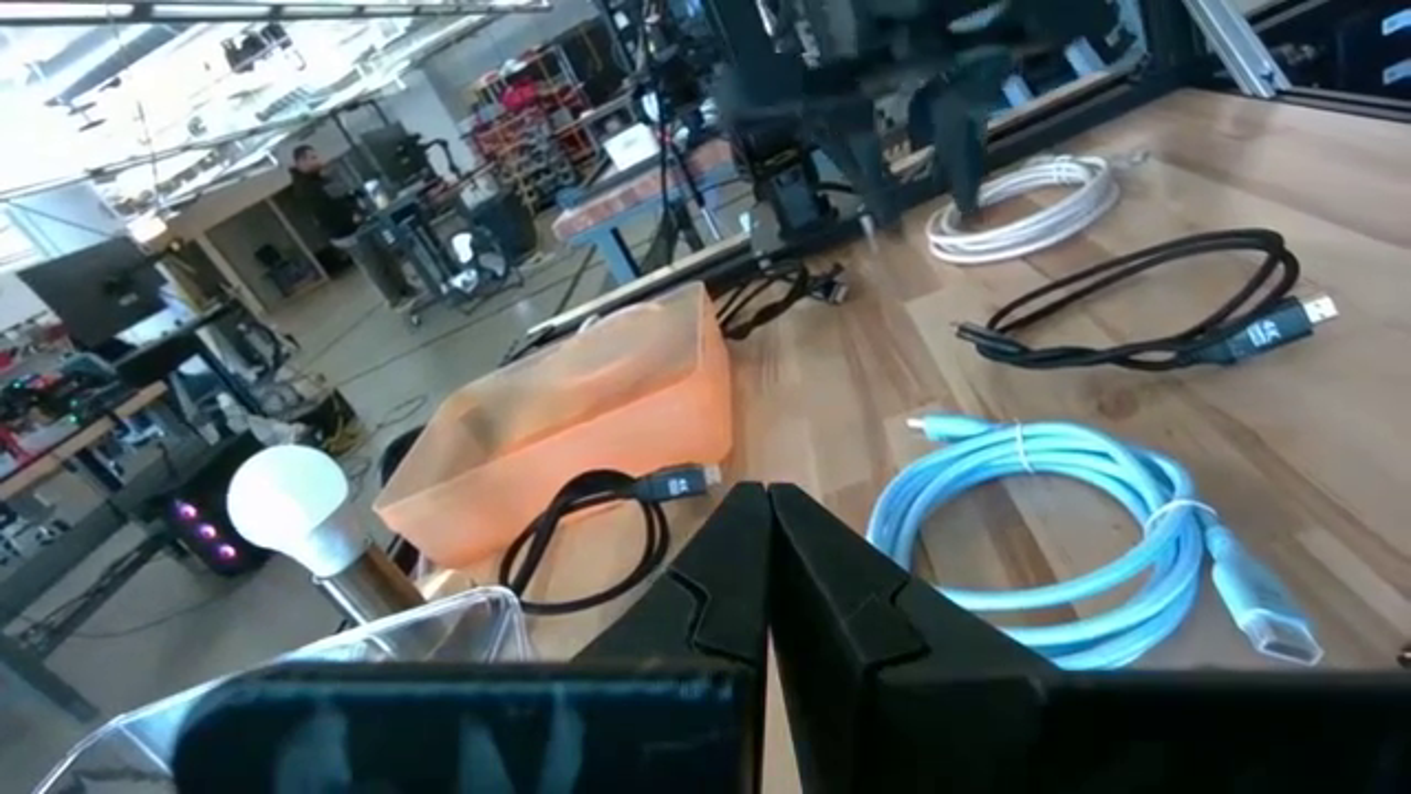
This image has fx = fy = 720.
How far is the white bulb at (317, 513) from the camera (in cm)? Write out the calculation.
Physical size ≈ 7.5 cm
Edges: (238, 472), (365, 538)
Size in pixels = sqrt((365 - 238)^2 + (538 - 472)^2) = 143 px
Distance from the camera = focal length * physical size / size in pixels = 720 * 7.5 / 143 = 37.8 cm
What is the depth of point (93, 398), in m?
3.33
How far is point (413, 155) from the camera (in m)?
4.90
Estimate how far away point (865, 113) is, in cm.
35.4
